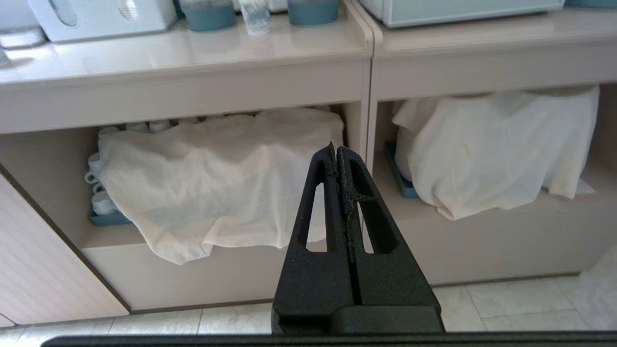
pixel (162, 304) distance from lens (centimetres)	109.3
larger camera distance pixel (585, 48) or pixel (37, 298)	pixel (37, 298)
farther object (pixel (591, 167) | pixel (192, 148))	pixel (591, 167)
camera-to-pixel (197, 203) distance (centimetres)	89.4
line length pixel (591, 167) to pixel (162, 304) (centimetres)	150.0
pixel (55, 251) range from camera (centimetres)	86.4
